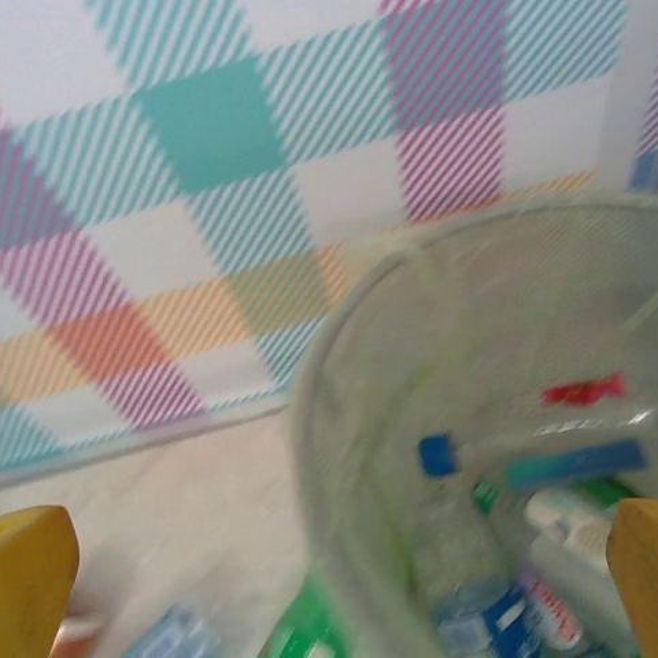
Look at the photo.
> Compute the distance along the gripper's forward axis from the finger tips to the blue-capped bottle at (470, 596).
around 185 mm
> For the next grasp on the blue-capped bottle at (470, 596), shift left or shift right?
right
